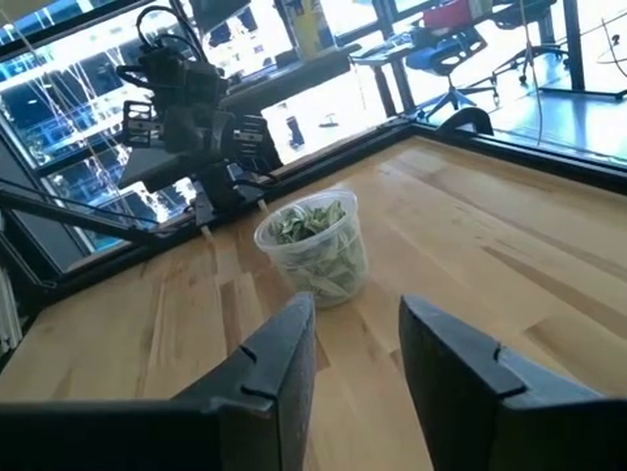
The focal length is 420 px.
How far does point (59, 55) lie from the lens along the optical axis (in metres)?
2.56

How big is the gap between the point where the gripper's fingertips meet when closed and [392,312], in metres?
0.28

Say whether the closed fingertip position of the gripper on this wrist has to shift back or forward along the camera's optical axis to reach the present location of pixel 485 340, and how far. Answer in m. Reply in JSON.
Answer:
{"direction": "back", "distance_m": 0.032}

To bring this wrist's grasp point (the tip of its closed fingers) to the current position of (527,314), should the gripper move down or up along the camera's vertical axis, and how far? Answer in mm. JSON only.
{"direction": "down", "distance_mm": 41}

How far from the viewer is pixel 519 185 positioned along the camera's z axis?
48.7cm

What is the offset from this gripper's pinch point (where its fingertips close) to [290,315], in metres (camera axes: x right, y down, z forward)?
(-0.017, -0.002, -0.018)

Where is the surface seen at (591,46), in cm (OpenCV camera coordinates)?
(181.1, -123.2, 272.5)

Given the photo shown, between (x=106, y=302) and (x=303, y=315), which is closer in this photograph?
(x=303, y=315)

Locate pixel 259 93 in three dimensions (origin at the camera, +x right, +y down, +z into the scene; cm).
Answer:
(-14.4, -37.7, 113.0)

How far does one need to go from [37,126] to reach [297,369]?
316.9 centimetres

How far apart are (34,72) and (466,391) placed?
317.2 cm

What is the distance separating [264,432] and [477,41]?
3.32 meters

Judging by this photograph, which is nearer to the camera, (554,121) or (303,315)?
(303,315)

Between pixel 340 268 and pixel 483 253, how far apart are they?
138 millimetres

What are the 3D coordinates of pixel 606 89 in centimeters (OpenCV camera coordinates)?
(166.7, -82.8, 237.4)

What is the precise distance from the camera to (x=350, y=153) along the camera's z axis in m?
0.77

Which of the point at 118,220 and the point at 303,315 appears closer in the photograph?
the point at 303,315

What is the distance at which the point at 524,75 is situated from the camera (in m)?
3.02

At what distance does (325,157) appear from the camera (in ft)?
2.64

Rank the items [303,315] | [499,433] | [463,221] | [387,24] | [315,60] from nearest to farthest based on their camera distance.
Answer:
[499,433] < [303,315] < [463,221] < [315,60] < [387,24]

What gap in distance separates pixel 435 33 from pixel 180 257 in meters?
2.05

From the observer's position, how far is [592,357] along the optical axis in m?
0.27

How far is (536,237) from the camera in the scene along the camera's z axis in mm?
392

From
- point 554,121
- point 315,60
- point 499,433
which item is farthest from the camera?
point 554,121

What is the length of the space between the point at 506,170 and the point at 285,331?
1.697 ft

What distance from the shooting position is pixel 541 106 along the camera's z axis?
256.9cm

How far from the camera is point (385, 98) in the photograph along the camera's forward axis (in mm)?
2692
